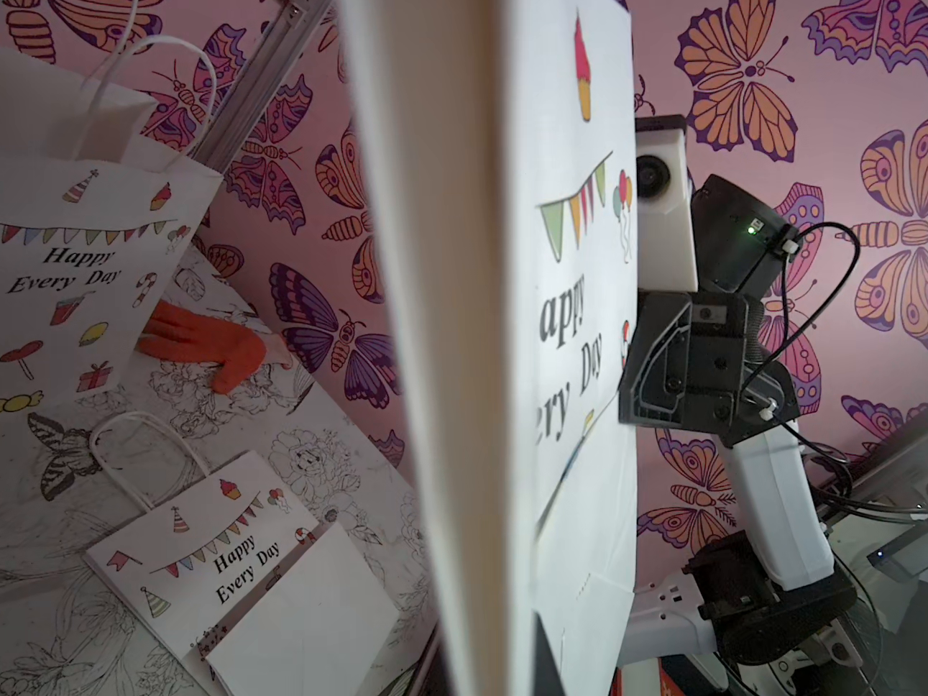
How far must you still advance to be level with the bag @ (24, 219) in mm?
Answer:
264
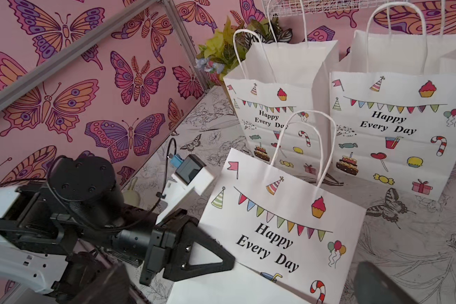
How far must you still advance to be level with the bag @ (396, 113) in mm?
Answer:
320
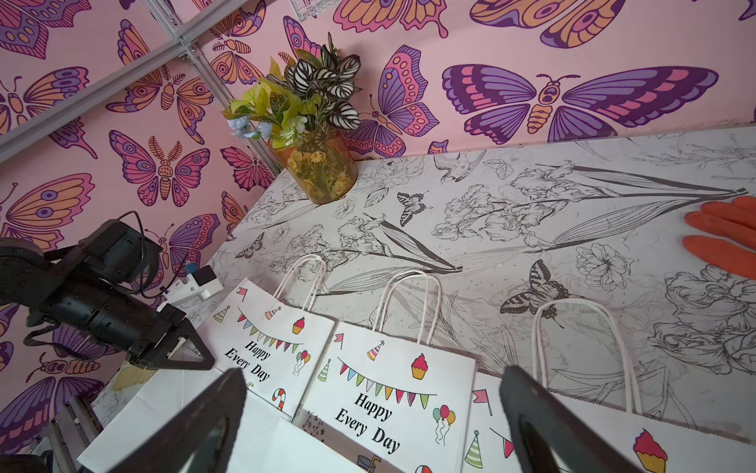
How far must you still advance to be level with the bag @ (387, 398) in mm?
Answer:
145
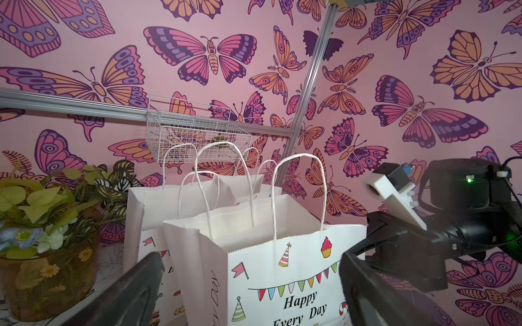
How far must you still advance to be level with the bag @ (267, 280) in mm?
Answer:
70
